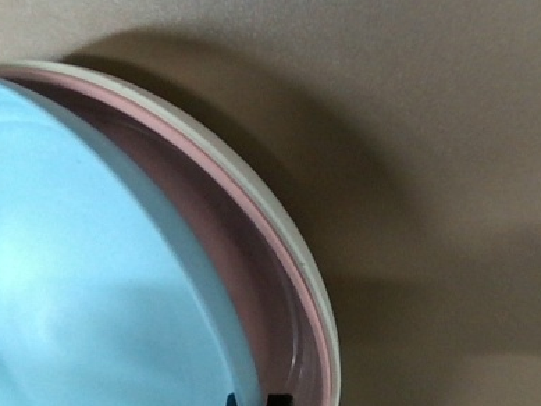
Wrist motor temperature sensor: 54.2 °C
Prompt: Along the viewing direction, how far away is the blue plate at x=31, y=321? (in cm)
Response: The z-distance from the camera to the blue plate at x=31, y=321 is 21.7 cm.

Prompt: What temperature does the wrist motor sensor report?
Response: The wrist motor sensor reports a temperature of 54.2 °C.

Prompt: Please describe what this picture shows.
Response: The picture shows a close view of nested round dishes in light blue, pink and cream, resting on a brownish surface on which they cast a shadow.

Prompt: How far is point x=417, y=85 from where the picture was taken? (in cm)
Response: In camera coordinates, point x=417, y=85 has a depth of 14.4 cm.

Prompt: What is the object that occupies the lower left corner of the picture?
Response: It is a round, light blue dish resembling a plate.

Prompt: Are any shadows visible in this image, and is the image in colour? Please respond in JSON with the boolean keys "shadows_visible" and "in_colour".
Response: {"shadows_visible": true, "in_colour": true}

